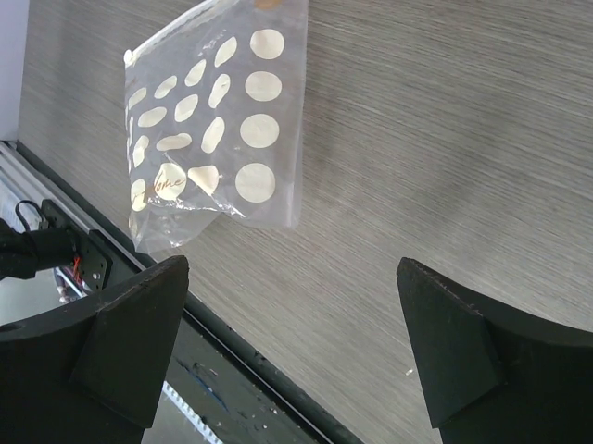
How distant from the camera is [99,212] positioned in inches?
21.35

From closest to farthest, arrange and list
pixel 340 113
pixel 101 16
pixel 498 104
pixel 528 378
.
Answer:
pixel 528 378
pixel 498 104
pixel 340 113
pixel 101 16

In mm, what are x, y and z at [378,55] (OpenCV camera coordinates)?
(66, -136, 295)

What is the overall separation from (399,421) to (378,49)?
0.323 metres

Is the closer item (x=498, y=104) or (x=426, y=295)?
(x=426, y=295)

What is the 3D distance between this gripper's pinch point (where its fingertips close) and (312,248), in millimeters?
202

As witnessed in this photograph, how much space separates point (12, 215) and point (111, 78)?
40.2 centimetres

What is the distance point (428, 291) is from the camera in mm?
114

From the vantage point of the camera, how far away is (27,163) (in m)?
0.651

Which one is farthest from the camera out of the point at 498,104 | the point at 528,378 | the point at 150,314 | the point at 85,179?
the point at 85,179

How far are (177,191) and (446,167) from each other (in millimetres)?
206

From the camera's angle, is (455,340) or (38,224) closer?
(455,340)

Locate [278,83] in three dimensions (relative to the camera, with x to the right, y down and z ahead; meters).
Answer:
(-0.015, -0.110, 0.288)

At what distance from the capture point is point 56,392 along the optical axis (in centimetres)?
6.9

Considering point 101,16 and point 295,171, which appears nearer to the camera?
point 295,171

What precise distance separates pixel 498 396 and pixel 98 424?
0.296 feet

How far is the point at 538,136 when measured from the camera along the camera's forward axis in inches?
9.64

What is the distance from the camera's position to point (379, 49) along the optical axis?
0.964 ft

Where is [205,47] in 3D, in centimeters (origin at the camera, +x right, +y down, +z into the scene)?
(-8.7, -16.4, 33.8)

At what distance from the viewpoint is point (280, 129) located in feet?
0.897

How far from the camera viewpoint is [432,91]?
0.277 meters

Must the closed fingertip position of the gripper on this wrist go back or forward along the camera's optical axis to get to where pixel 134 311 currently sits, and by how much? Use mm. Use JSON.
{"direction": "back", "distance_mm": 48}

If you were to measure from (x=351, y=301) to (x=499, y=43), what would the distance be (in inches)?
9.22

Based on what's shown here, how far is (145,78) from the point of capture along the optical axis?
38.9 centimetres

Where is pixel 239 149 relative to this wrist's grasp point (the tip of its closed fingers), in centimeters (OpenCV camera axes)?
(-4.0, -7.1, 11.6)

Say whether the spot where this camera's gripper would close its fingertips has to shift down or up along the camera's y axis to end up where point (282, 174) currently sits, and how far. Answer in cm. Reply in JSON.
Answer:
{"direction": "up", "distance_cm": 5.3}

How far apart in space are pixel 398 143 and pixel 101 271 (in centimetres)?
46.6
